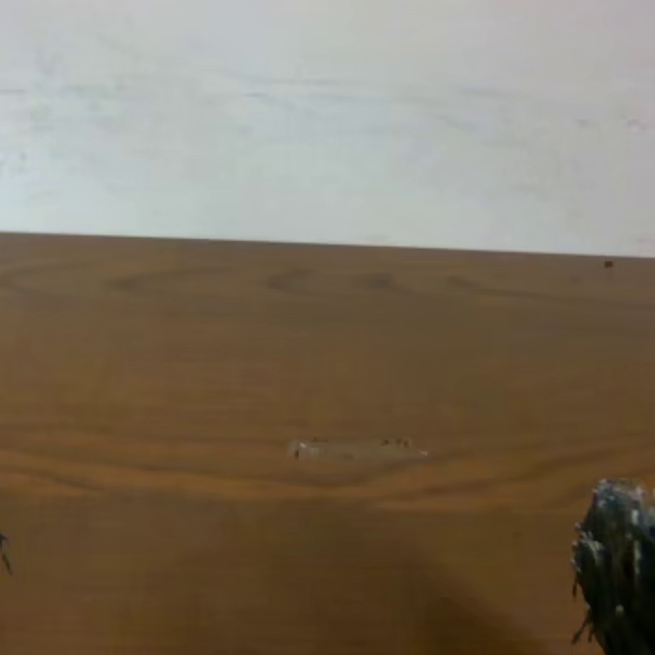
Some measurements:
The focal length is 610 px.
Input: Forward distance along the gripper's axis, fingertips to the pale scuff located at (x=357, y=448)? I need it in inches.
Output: 9.0in or so.
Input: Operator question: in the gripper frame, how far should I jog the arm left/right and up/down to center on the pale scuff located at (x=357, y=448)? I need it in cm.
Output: It's 5.5cm right and 14.2cm down.
